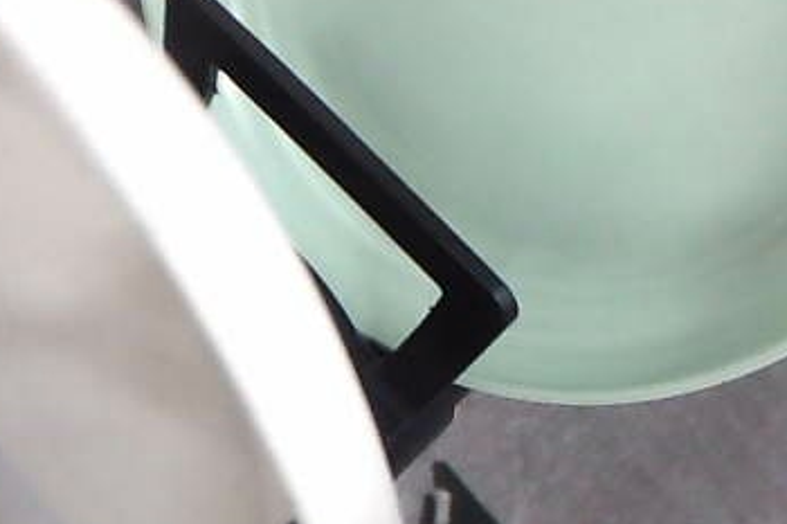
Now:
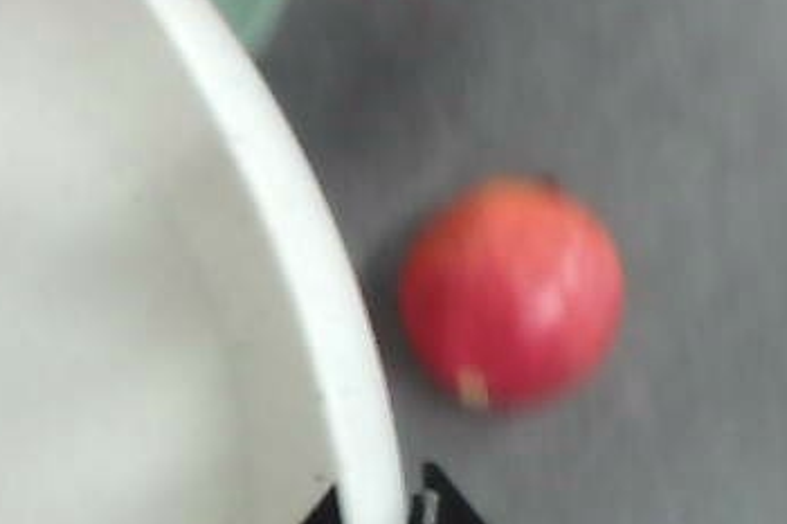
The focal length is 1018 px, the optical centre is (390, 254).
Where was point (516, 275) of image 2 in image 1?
out of view
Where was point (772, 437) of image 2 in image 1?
out of view
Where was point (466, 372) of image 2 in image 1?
out of view
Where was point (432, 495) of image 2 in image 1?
on the gripper
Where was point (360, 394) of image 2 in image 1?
moved
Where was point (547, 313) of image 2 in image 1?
out of view
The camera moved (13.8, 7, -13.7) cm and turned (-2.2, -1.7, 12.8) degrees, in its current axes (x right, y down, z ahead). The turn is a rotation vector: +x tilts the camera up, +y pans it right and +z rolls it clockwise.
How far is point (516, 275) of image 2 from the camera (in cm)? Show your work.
In image 1: out of view, so can't triangulate
Estimated depth ≈ 34.3 cm
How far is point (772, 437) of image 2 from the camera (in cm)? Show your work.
In image 1: out of view, so can't triangulate
Estimated depth ≈ 39.9 cm
